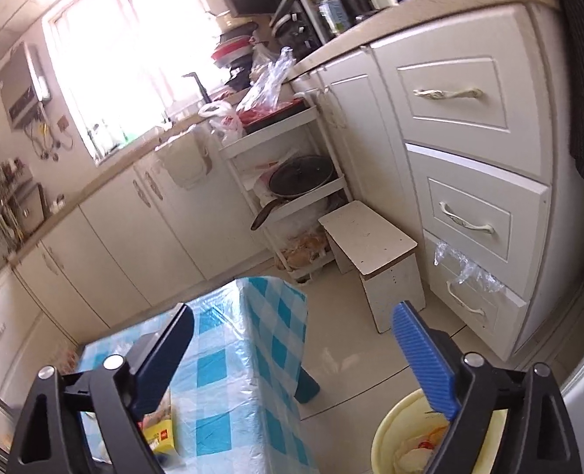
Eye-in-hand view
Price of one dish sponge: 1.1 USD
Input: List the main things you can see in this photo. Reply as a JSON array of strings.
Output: ["window", "white cabinets", "countertop", "drawers", "shelf rack", "black pan", "plastic bags", "stool", "checked cloth", "tiled floor", "round tub", "gripper fingers"]
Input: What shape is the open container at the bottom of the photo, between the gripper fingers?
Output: It is round.
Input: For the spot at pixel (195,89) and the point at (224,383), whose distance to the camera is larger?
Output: The spot at pixel (195,89).
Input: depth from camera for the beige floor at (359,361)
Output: 0.711 metres.
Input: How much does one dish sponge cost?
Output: 1.1 USD
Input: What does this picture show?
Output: It shows a tilted view of a kitchen with white cabinets, a shelf rack, a small stool and a table with a checked cloth, seen past a black two-fingered gripper.
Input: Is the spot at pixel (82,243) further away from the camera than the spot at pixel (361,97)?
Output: Yes.
